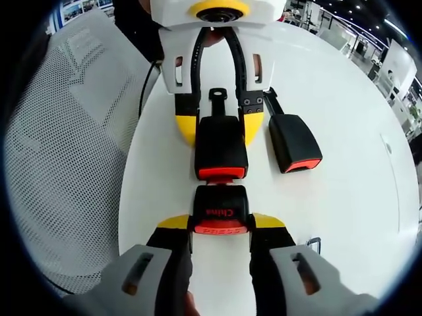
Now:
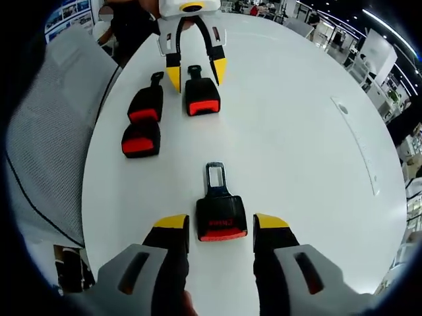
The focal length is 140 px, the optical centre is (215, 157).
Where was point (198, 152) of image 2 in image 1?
[295, 226]
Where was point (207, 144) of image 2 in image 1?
[304, 215]
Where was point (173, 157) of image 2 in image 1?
hidden
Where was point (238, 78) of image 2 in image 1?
[315, 113]
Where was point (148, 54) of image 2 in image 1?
hidden
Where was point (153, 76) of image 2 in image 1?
[214, 93]
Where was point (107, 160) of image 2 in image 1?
hidden
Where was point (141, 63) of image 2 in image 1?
hidden
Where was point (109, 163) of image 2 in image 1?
hidden
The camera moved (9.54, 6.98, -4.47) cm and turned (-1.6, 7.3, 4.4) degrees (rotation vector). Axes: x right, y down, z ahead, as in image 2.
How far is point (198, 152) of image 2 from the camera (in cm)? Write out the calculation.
Same point in image 1: (295, 226)
Lens distortion: too large to triangulate
Depth ≈ 17.4 cm
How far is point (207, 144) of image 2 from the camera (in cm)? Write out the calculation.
Same point in image 1: (304, 215)
Lens distortion: too large to triangulate
Depth ≈ 17.9 cm
